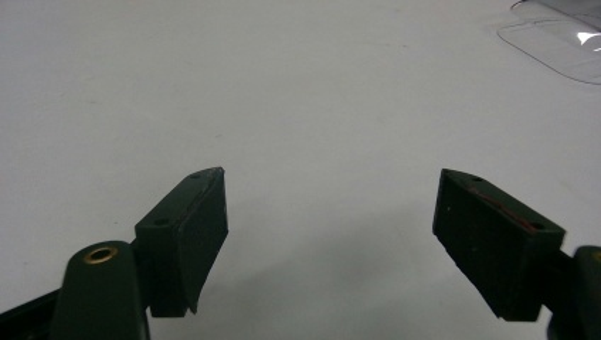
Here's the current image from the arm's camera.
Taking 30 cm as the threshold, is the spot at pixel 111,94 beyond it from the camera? no
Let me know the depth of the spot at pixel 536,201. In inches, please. About 7.1 in from the camera.
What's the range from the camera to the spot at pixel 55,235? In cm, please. Close to 14.2 cm.
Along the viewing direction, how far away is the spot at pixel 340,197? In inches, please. Close to 6.9 in.
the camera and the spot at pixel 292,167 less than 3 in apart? no
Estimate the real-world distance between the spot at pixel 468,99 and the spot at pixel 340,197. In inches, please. Looks like 5.7 in.
